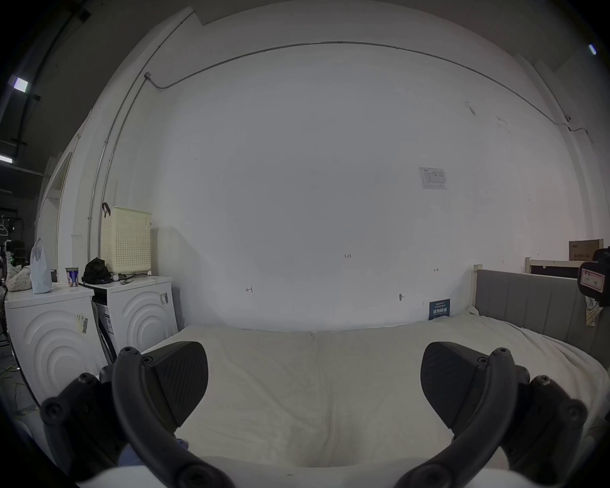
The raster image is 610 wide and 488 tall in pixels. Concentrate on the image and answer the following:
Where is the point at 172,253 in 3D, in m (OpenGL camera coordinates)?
(-1.059, -0.071, -1.297)

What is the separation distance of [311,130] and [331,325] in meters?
1.338

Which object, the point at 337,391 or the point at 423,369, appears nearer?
the point at 423,369

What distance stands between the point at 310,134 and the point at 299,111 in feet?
0.823

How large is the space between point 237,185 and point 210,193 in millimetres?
230

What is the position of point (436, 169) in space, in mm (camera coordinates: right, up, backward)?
(951, 555, -1103)

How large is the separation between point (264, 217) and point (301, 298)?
0.575 metres

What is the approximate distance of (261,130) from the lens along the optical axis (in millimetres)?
1254

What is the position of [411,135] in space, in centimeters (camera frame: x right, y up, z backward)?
(78.5, 82.5, -113.3)

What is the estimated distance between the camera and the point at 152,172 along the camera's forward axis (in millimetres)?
1375

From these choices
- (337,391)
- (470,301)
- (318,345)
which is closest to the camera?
(337,391)

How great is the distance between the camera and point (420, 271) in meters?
1.089

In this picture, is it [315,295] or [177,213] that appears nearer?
[315,295]

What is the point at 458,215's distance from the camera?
1071 mm

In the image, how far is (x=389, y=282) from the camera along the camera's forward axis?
1.109 m

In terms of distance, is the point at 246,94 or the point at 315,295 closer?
the point at 315,295

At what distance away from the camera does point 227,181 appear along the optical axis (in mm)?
1264

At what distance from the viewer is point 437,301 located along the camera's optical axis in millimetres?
1057

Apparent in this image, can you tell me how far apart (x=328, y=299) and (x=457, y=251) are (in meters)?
0.970

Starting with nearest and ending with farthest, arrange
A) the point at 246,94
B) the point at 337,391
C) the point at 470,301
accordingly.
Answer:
1. the point at 337,391
2. the point at 470,301
3. the point at 246,94

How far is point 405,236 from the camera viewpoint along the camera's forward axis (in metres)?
1.114

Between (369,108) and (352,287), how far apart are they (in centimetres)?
132.8

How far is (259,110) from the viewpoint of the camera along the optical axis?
4.157 ft
